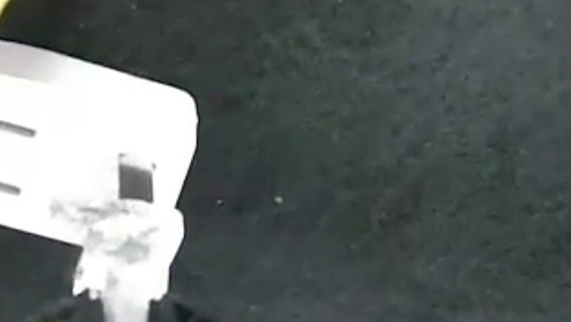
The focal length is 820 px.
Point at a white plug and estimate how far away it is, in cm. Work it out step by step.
Pixel: (20, 131)
Opposite edges: (8, 226), (57, 55)
Apparent span = √((57 − 8)² + (226 − 55)²) = 178 px
Physical span ≈ 3.5 cm
Depth = focal length × physical span ÷ apparent span = 820 × 3.5 ÷ 178 = 16.1 cm
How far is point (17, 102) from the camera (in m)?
0.147
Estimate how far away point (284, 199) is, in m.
0.164
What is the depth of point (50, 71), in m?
0.148
